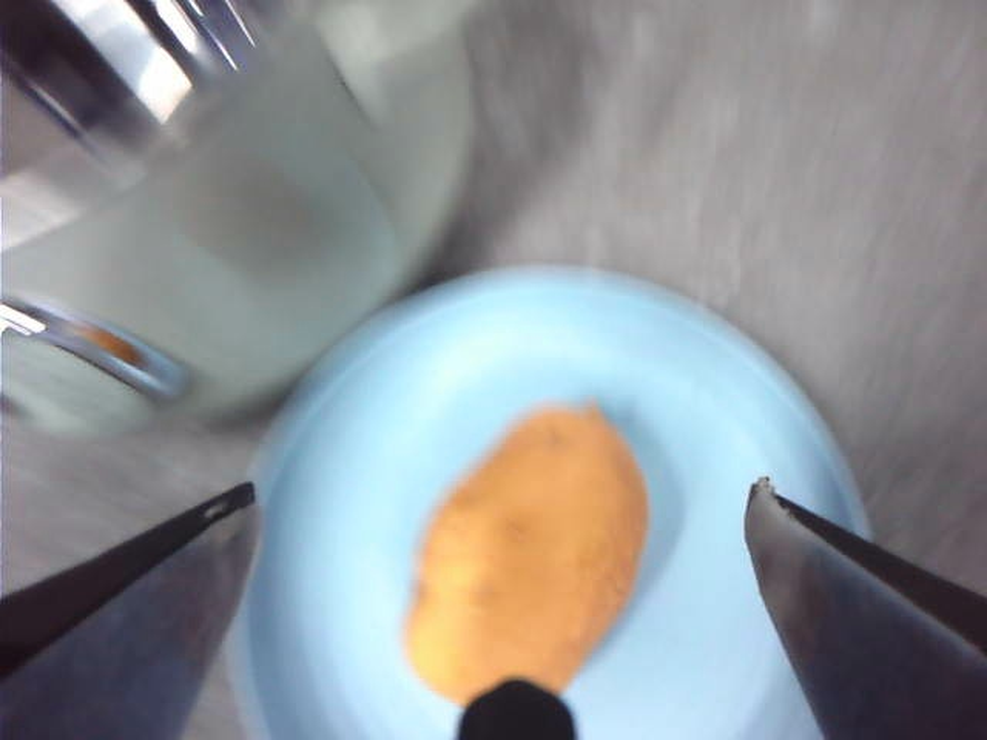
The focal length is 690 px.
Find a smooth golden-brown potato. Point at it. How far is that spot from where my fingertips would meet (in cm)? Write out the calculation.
Where the fingertips would meet: at (505, 502), depth ≈ 13.4 cm
Smooth golden-brown potato: at (535, 540), depth ≈ 18.8 cm
Ahead = object depth − fingertip depth = 18.8 − 13.4 = 5.4 cm
Right of the fingertips ≈ 0.8 cm
Down from the fingertips ≈ 2.1 cm
Total distance = √(ahead² + right² + down²) = √(5.4² + 0.8² + 2.1²) = 5.8 cm
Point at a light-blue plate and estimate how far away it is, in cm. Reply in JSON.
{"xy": [423, 389], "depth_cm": 26.3}
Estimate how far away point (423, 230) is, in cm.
25.4
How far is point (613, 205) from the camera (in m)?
0.291
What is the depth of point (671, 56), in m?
0.312
